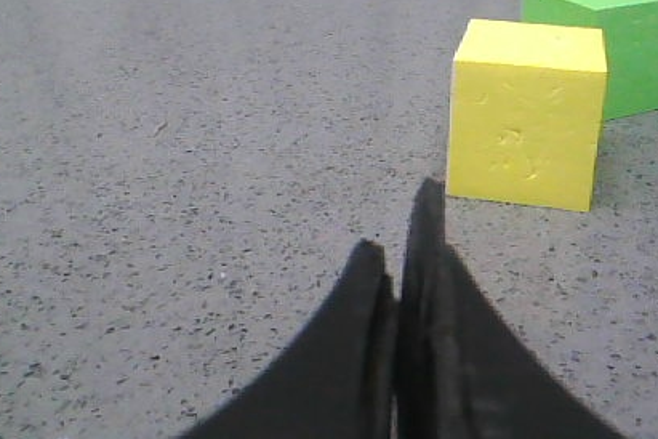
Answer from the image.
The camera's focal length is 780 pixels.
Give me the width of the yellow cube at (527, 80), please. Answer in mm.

59 millimeters.

